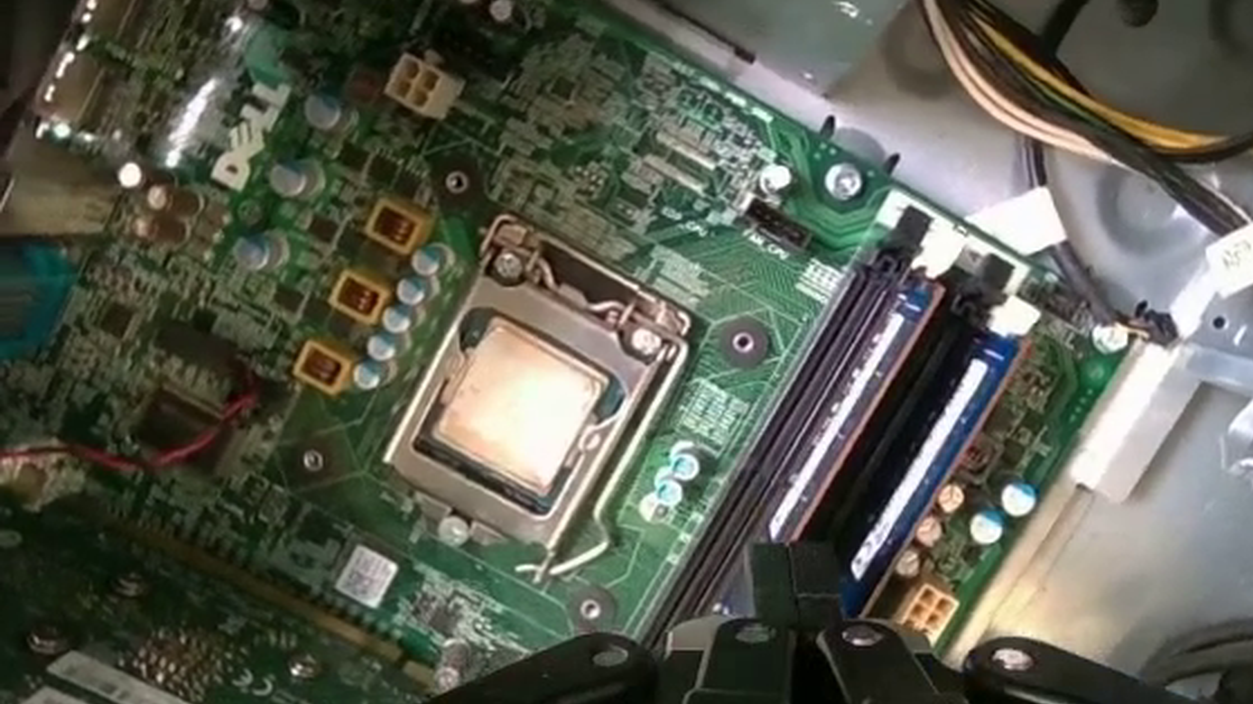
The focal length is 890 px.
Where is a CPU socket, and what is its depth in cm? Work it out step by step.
Position in the image: (550, 377)
Edge pixels: (469, 518), (602, 266)
Apparent span = √((602 − 469)² + (518 − 266)²) = 285 px
Real span ≈ 6.7 cm
Distance from the camera = focal length × real span / apparent span = 890 × 6.7 / 285 = 20.9 cm
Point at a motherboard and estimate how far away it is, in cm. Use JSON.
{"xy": [435, 321], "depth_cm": 20.3}
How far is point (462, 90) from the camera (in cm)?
19.9
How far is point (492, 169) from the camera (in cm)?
20.2
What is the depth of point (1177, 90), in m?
0.21
